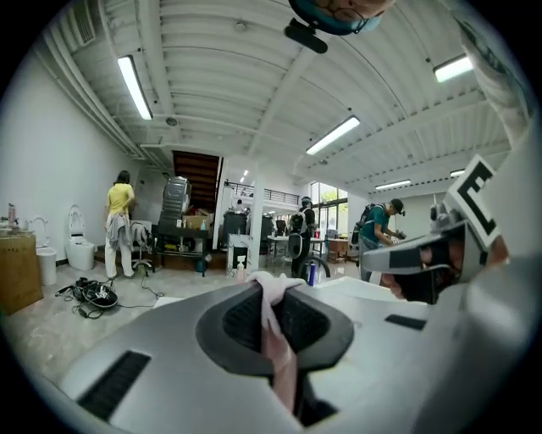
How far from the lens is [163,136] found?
221.9 cm

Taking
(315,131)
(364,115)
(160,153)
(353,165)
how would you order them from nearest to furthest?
(364,115)
(315,131)
(160,153)
(353,165)

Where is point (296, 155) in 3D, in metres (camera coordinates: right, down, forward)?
(0.731, -1.645, 3.205)

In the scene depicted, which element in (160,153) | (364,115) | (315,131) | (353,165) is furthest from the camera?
(353,165)

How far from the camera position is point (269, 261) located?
3268 mm

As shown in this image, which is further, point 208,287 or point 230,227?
point 230,227

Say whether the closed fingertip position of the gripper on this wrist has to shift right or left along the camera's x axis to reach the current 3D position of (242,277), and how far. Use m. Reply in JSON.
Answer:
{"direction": "left", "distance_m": 0.151}

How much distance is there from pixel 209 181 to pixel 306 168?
10.133 ft

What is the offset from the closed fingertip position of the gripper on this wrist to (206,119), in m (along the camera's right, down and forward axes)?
(-1.091, -1.710, 1.636)

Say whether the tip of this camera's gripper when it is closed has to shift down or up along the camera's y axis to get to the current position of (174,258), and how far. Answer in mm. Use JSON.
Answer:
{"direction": "down", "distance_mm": 845}

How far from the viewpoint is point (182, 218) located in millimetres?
2480

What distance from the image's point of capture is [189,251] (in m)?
2.49

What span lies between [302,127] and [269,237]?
8.487 feet

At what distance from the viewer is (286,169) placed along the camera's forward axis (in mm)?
3559

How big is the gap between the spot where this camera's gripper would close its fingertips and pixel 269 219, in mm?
3456

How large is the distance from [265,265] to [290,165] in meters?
2.91

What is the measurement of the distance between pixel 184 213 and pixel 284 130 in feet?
9.43

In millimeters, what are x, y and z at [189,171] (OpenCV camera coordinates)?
(-2352, -1321, 3277)

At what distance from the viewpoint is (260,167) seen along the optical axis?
3217 millimetres

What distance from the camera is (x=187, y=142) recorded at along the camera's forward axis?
8.089 ft

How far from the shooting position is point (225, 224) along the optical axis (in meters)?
3.11

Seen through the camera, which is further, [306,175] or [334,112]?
[306,175]

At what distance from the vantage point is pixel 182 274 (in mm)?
2034

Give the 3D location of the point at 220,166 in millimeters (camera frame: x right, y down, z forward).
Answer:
(-1452, -1488, 3515)

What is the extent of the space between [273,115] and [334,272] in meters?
3.68

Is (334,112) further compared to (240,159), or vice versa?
(240,159)

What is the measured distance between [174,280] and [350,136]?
168.68 inches
